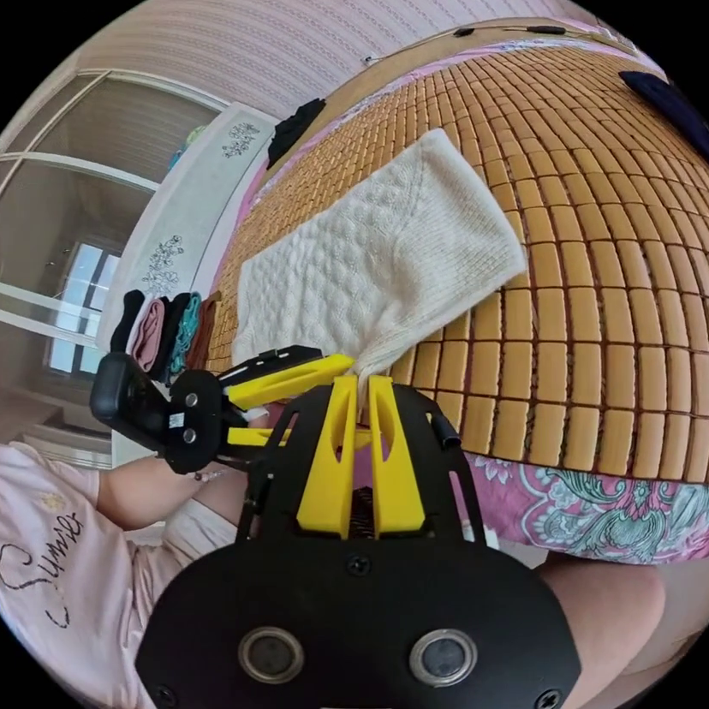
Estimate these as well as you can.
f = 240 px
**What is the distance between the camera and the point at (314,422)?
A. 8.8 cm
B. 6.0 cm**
A. 8.8 cm

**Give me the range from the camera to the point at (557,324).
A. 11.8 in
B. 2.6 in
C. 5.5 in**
C. 5.5 in

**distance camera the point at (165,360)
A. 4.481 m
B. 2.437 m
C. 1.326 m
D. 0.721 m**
D. 0.721 m

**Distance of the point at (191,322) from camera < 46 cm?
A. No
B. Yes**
A. No

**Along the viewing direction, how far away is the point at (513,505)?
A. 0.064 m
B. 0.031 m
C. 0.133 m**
C. 0.133 m

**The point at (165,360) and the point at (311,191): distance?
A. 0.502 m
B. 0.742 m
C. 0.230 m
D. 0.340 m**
B. 0.742 m

